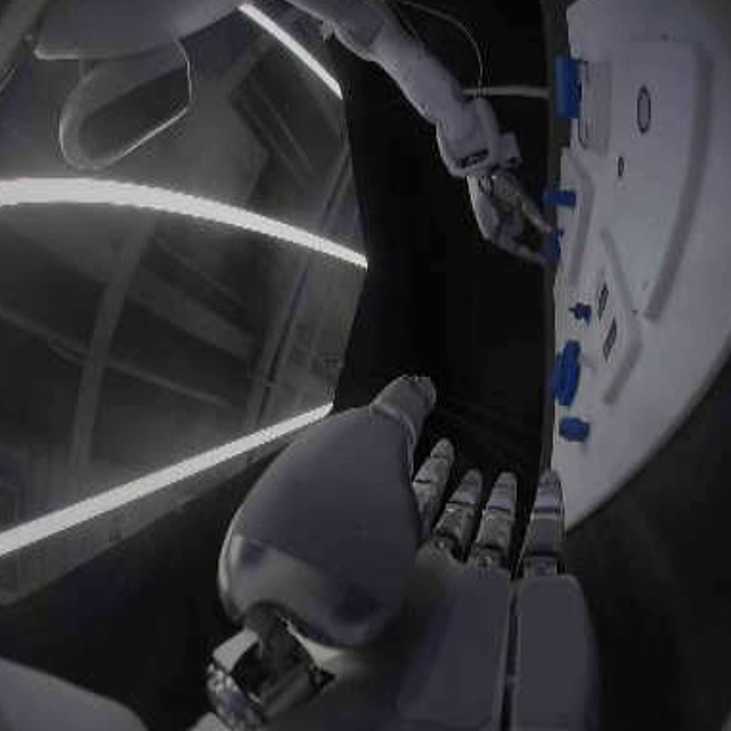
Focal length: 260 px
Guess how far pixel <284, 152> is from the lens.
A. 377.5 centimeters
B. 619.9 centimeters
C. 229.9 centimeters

C

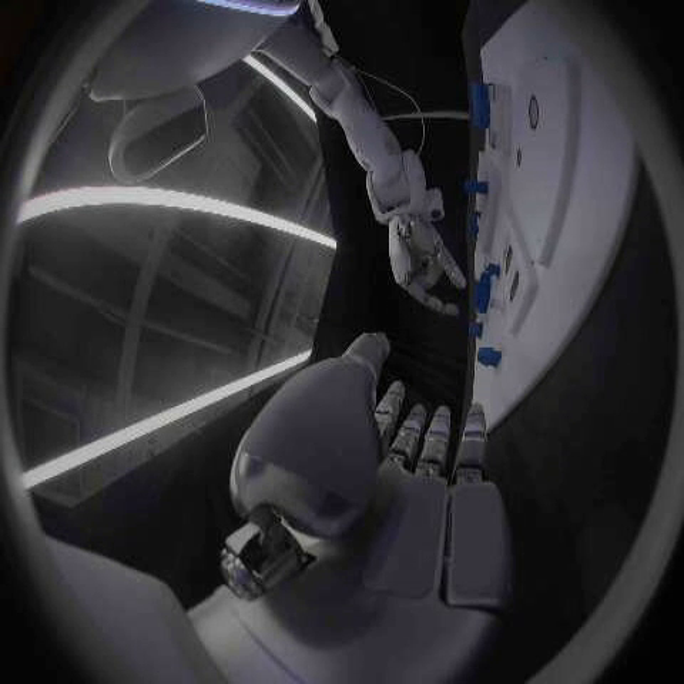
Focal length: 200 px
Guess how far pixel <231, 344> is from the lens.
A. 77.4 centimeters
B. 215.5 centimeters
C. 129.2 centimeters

B

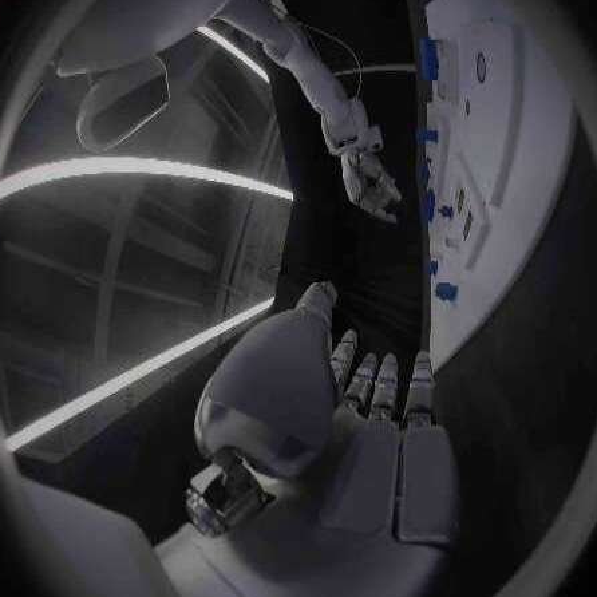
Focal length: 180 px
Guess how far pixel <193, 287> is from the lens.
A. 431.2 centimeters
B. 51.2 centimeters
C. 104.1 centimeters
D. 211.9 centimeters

D

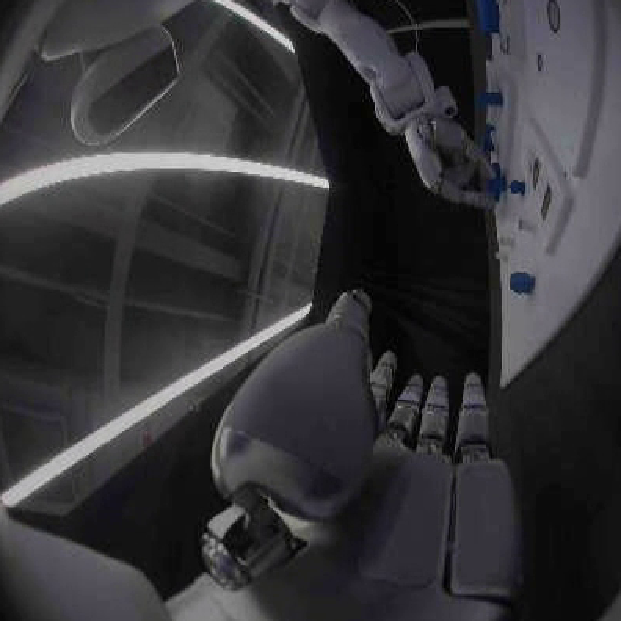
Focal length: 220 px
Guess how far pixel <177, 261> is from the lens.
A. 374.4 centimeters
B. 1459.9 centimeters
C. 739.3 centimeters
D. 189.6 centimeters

D

